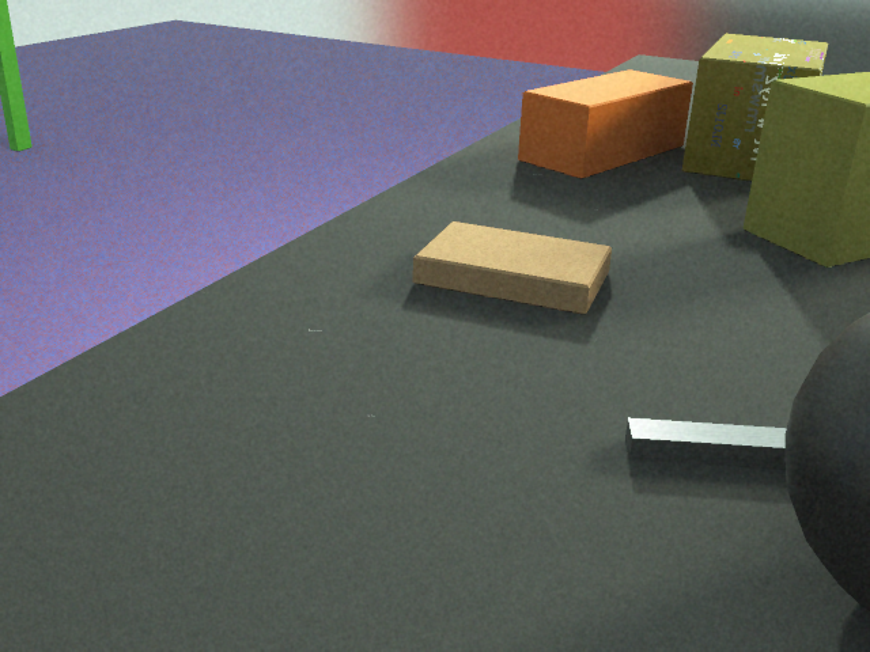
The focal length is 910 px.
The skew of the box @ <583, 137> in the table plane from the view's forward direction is 44°.
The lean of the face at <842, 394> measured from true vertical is 27°.
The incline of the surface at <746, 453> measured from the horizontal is 89°.
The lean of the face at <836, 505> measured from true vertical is 0°.
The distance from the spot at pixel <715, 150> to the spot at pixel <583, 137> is 0.065 m.
